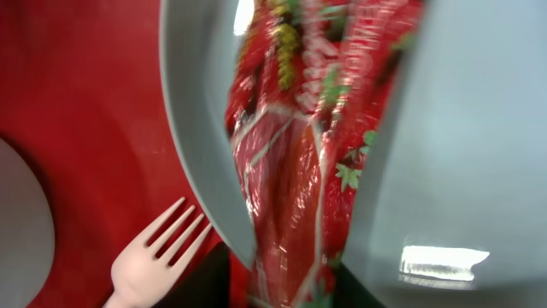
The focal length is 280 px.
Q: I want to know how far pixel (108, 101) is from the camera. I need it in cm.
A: 11.3
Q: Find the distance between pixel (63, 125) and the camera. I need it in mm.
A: 119
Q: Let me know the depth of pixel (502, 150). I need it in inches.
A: 3.5
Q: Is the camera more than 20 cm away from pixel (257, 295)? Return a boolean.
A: False
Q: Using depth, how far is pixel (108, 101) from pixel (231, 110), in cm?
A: 6.6
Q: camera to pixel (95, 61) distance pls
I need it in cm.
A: 11.1
